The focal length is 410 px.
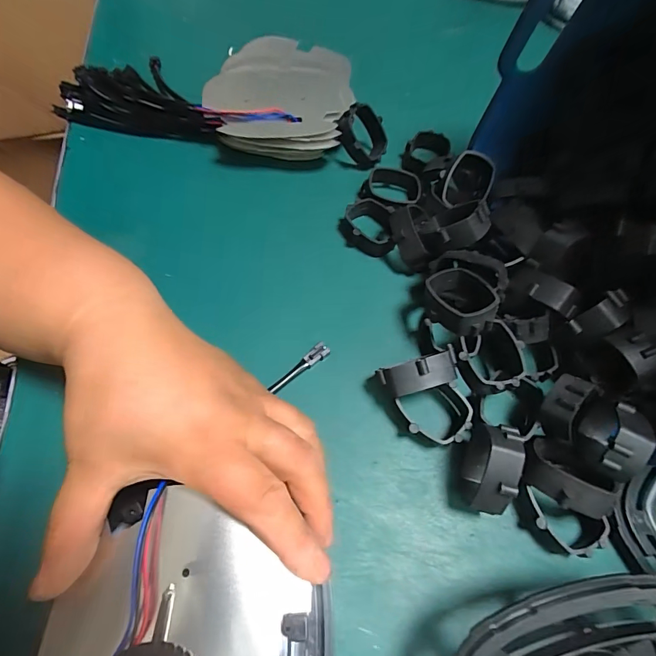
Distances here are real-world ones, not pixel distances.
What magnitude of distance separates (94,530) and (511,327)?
258 mm

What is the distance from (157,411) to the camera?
0.181 meters

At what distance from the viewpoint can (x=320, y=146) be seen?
0.353 m

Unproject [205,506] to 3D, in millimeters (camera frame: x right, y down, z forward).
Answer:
(-58, 84, 192)

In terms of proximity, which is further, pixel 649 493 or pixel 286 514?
pixel 649 493

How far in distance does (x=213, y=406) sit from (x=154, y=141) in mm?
303

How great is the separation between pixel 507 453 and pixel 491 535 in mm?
58

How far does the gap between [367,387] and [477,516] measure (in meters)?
0.101

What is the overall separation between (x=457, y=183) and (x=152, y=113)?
0.287 m

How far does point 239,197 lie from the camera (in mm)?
401

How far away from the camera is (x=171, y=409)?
183mm

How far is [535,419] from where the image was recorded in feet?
0.820

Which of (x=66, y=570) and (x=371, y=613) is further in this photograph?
(x=371, y=613)

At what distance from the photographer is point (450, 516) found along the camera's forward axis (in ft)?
0.792

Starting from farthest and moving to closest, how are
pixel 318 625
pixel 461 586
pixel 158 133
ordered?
1. pixel 158 133
2. pixel 461 586
3. pixel 318 625

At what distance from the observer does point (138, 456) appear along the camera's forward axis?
0.591ft

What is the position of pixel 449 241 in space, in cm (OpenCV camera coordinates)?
(8.6, -6.1, 28.6)

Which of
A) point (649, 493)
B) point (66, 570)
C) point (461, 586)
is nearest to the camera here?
point (66, 570)

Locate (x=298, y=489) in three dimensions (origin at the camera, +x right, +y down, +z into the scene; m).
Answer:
(-0.014, 0.079, 0.199)

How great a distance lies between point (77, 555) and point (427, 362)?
0.650ft

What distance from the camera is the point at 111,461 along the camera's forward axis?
0.180 meters

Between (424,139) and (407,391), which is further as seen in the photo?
(424,139)

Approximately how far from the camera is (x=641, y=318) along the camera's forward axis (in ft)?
0.810
